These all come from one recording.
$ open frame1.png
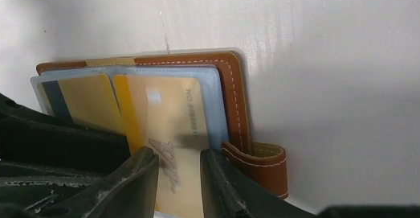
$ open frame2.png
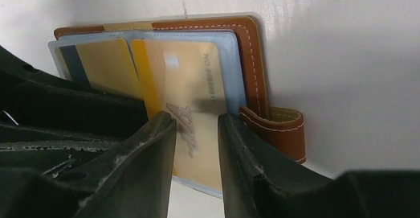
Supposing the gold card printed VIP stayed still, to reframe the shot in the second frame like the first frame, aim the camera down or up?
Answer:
up
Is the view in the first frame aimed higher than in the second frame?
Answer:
yes
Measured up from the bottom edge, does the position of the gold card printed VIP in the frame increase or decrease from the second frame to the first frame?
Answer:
decrease
